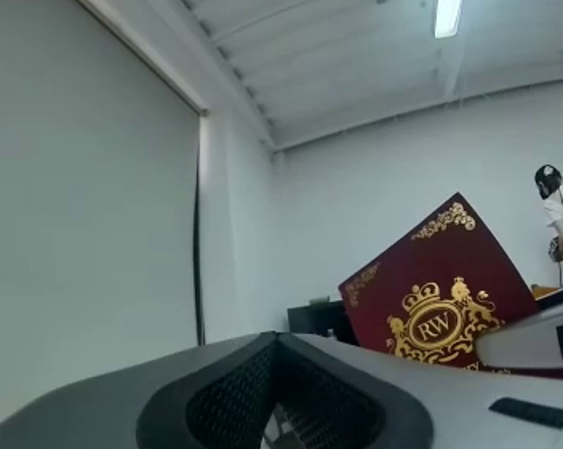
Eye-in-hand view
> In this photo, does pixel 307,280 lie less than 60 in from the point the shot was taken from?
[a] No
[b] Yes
[a]
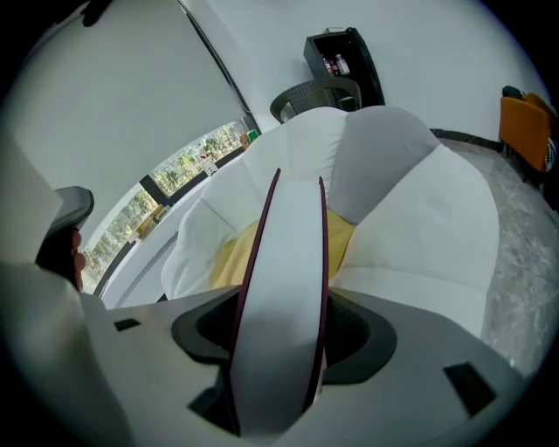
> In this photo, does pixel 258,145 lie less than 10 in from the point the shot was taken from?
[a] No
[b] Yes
[a]
